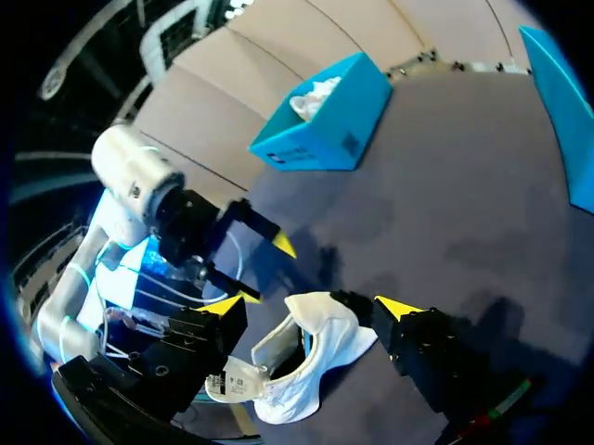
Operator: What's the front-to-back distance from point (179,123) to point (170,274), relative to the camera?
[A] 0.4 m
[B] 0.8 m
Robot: A
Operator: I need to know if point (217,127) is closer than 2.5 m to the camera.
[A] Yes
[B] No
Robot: A
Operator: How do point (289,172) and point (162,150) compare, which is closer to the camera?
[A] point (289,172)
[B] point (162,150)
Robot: A
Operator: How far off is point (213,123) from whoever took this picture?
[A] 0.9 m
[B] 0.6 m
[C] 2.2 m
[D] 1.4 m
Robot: D
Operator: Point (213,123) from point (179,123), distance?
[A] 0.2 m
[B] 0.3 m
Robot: B
